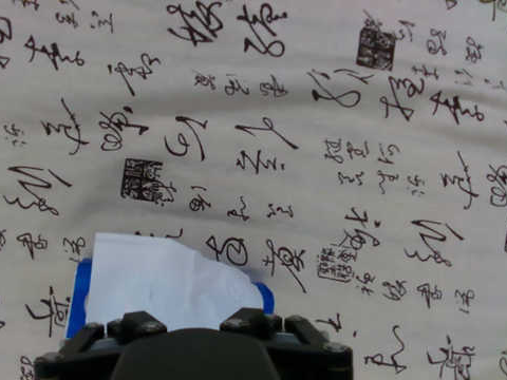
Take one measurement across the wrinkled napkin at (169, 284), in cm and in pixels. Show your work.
Actual span ≈ 11.6 cm
Opposite edges: (90, 275), (260, 295)
Span in pixels = √((260 - 90)² + (295 - 275)²) = 171 px
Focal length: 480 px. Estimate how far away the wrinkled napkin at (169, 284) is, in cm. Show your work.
Depth = focal length × actual span / span in pixels = 480 × 11.6 / 171 = 32.6 cm
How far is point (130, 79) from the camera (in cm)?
35.8
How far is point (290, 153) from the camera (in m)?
0.372
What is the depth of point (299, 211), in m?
0.374
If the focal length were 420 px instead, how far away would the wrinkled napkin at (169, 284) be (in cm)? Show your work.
Depth = focal length × actual span / span in pixels = 420 × 11.6 / 171 = 28.5 cm
